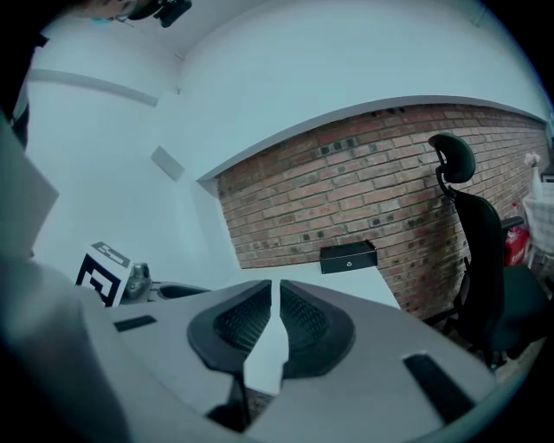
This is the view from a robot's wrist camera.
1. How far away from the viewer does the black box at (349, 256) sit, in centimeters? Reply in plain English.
The black box at (349, 256) is at a depth of 49.2 cm.
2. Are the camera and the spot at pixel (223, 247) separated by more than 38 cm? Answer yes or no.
Yes.
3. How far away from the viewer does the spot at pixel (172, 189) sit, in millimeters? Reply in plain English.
The spot at pixel (172, 189) is at a depth of 708 mm.
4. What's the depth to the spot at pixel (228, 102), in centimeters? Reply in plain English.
The estimated depth of the spot at pixel (228, 102) from the camera is 57.7 cm.
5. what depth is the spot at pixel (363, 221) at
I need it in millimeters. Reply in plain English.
The spot at pixel (363, 221) has a depth from the camera of 576 mm.
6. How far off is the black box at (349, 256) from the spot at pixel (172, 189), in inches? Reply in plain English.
The actual distance between the spot at pixel (172, 189) and the black box at (349, 256) is close to 41.6 in.
